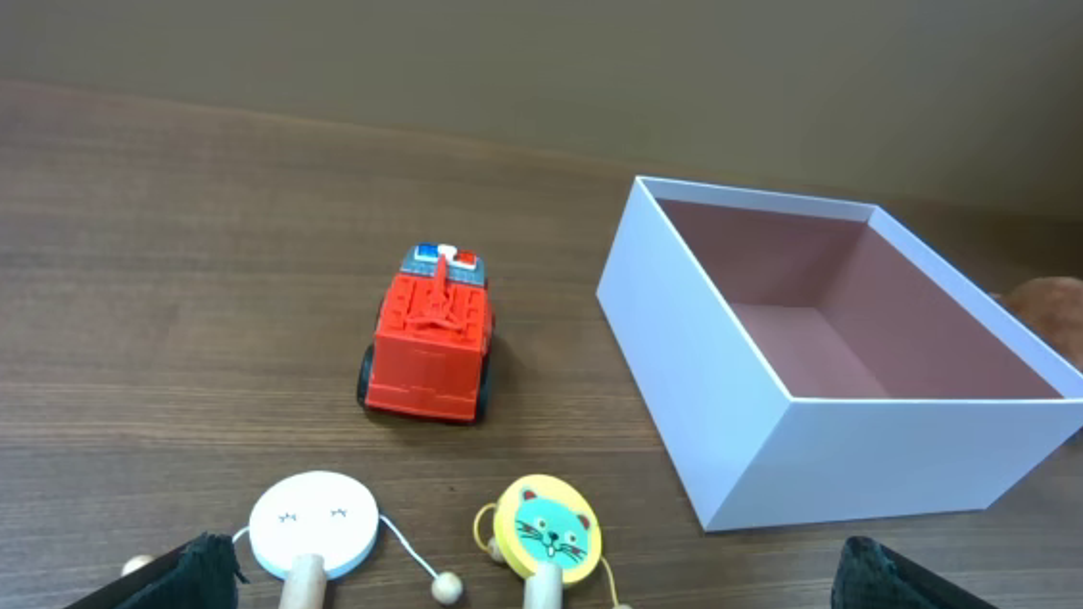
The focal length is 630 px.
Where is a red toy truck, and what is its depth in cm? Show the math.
Pixel: (425, 375)
Endpoints: (419, 416), (445, 245)
Span in the image = √((445 - 419)² + (416 - 245)²) = 173 px
Real span ≈ 8.4 cm
Depth = focal length × real span / span in the image = 630 × 8.4 / 173 = 30.6 cm
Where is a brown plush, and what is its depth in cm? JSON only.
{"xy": [1064, 308], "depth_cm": 41.2}
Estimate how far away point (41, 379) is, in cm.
28.7
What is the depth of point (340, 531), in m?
0.251
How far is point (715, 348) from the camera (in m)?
0.292
